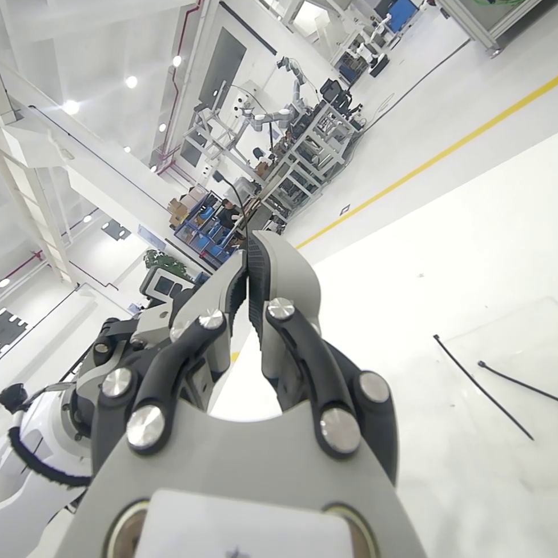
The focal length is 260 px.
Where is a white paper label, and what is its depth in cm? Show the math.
Position in the image: (189, 530)
Opposite edges: (143, 529), (348, 529)
Apparent span = 348 - 143 = 205 px
Physical span ≈ 3.8 cm
Distance = focal length × physical span / apparent span = 260 × 3.8 / 205 = 4.8 cm
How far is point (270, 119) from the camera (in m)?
4.07
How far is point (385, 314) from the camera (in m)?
0.38
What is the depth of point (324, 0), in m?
4.76
